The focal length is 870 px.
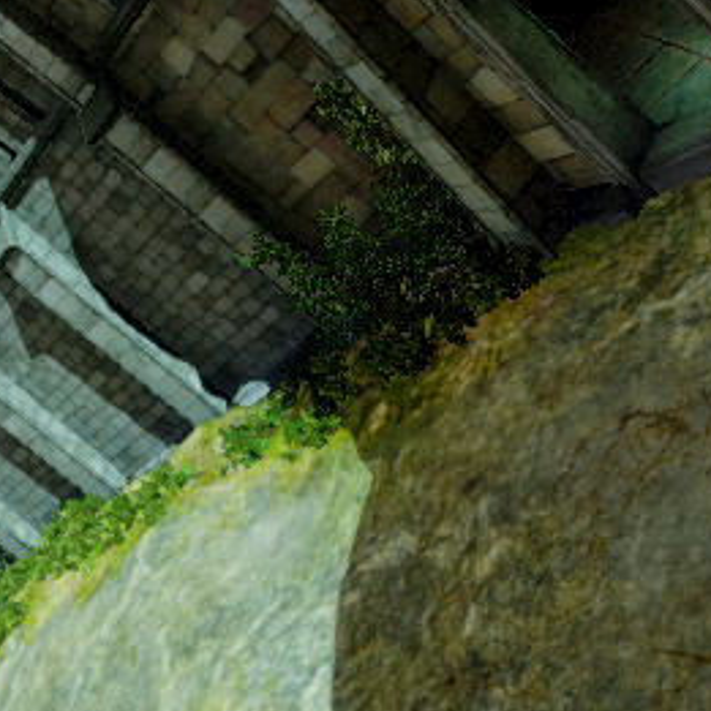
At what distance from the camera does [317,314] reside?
45.9 feet

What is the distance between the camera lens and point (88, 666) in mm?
12903

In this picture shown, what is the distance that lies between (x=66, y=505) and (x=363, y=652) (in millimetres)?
12300

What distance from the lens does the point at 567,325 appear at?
974cm

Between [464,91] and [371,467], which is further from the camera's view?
[371,467]

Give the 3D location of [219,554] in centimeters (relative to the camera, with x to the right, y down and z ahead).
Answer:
(-197, 272, 1240)

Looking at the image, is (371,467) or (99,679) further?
(99,679)

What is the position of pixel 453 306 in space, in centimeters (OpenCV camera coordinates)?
(115, -67, 1149)

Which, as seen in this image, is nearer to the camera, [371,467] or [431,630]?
[431,630]

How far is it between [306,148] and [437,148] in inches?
116

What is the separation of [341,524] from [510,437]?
254cm

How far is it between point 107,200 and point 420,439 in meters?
6.93

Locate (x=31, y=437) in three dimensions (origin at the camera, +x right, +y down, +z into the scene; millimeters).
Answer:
(-6710, 1686, 17364)

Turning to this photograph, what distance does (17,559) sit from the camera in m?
20.2

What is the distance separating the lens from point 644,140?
33.2ft

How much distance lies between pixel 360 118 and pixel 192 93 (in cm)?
258

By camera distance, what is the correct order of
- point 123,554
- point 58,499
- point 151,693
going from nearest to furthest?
point 151,693, point 123,554, point 58,499

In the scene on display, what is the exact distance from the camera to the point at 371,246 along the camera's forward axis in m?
13.1

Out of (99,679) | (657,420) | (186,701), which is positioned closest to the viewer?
(657,420)

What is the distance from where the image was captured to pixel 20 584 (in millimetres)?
18536

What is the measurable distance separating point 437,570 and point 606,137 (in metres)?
4.88

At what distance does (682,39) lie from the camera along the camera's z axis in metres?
11.7

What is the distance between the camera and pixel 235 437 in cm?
1472
